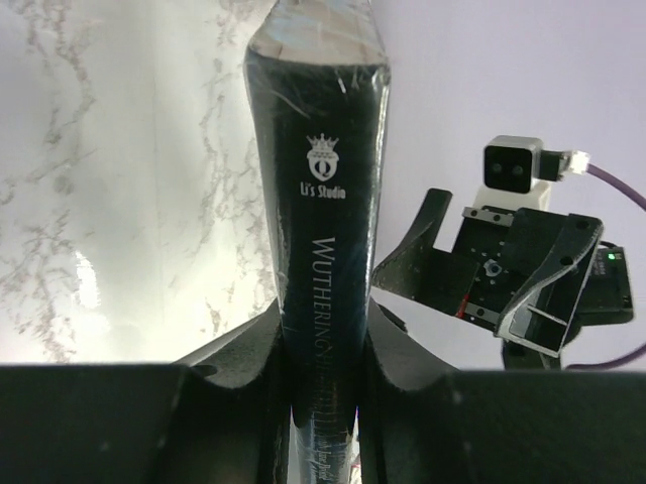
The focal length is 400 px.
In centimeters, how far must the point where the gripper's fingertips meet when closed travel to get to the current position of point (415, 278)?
19.6

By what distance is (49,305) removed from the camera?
10.27 inches

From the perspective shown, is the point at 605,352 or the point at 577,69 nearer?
the point at 577,69

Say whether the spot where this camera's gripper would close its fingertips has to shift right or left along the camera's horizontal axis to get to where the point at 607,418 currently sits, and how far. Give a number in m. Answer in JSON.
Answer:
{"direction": "right", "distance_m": 0.024}

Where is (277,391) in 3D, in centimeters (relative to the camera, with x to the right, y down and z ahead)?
(-1.2, 3.5, 9.4)

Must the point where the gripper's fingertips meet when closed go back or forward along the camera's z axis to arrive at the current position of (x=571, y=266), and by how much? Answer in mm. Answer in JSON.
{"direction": "forward", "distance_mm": 108}

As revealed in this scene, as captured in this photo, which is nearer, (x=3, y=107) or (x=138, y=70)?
(x=3, y=107)

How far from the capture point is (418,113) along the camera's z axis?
0.769 meters

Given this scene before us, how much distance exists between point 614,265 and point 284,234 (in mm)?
354

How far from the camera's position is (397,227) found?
829 mm

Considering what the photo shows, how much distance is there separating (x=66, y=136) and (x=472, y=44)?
69.3cm

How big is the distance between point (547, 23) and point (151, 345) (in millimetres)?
768

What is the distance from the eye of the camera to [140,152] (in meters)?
0.312

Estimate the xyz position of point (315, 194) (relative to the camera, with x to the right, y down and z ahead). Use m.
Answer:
(-0.002, -0.008, 0.065)

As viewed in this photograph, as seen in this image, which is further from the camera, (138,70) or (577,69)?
(577,69)

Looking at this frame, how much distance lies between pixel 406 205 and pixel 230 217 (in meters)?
0.471

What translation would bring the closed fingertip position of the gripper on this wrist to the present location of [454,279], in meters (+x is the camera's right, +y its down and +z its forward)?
(0.106, 0.012, 0.178)

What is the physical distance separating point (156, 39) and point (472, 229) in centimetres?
30.6

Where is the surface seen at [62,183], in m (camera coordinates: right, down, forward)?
(-0.176, -0.040, 0.259)

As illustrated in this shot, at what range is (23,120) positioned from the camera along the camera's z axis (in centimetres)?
23.4

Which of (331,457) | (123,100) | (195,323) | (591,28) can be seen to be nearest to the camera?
(331,457)

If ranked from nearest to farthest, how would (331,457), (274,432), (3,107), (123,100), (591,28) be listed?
(274,432) < (331,457) < (3,107) < (123,100) < (591,28)

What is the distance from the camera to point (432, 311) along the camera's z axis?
822 mm

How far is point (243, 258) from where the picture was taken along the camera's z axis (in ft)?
1.499

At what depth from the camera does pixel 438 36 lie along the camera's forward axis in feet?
2.397

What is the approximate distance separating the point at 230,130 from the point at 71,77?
0.168m

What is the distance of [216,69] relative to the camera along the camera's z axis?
380 mm
